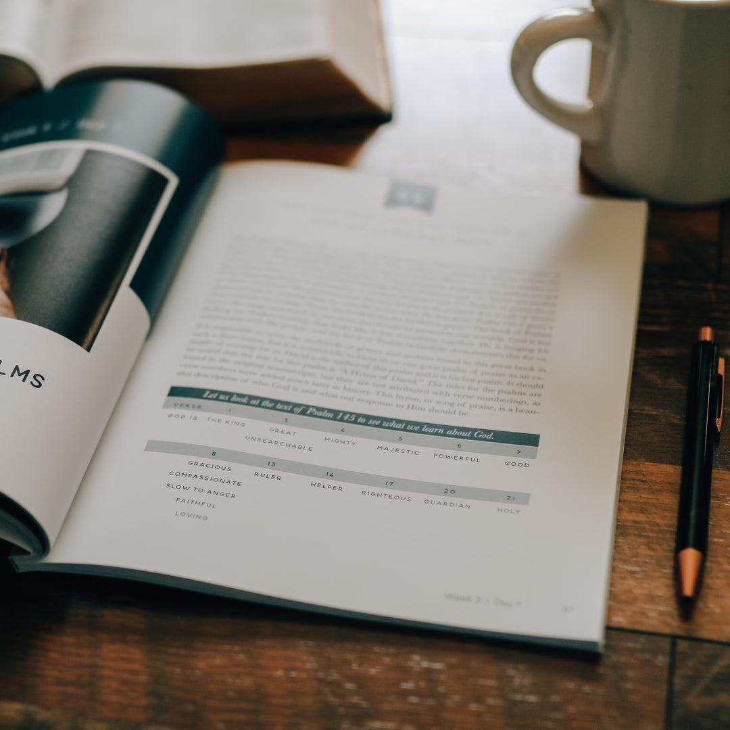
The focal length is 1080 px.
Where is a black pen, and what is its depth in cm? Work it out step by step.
Location: (699, 458)
Edges: (685, 596), (710, 327)
Size in the image = √((710 − 685)² + (596 − 327)²) = 270 px
Real size ≈ 9.7 cm
Distance = focal length × real size ÷ size in the image = 1080 × 9.7 ÷ 270 = 38.8 cm
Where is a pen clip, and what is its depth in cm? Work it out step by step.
Location: (721, 393)
Edges: (718, 432), (722, 357)
Size in the image = √((722 − 718)² + (432 − 357)²) = 75 px
Real size ≈ 2.8 cm
Distance = focal length × real size ÷ size in the image = 1080 × 2.8 ÷ 75 = 40.3 cm
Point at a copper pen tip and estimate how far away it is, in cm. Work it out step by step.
Location: (689, 570)
Edges: (688, 597), (691, 547)
Size in the image = √((691 − 688)² + (597 − 547)²) = 50 px
Real size ≈ 1.7 cm
Distance = focal length × real size ÷ size in the image = 1080 × 1.7 ÷ 50 = 36.7 cm
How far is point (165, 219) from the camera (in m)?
0.441
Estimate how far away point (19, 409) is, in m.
0.382
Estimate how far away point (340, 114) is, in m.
0.501
